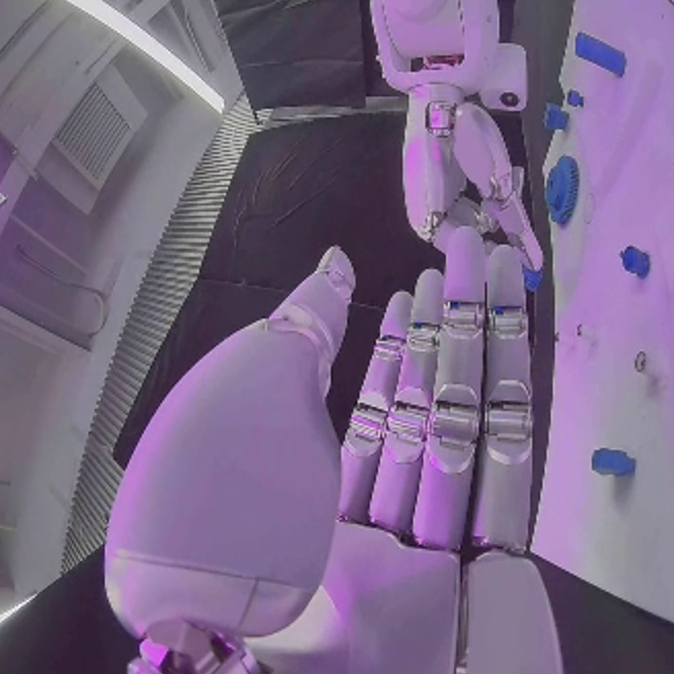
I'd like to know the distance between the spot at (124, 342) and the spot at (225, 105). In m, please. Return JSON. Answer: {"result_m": 1.417}
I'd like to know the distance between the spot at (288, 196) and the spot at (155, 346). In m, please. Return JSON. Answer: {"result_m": 0.828}
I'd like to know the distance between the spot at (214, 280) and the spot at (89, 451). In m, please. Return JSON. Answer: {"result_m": 1.086}
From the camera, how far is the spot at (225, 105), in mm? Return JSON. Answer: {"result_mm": 1613}
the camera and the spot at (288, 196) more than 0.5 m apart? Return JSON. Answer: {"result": true}
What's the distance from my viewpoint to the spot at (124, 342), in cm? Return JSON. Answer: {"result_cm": 124.5}
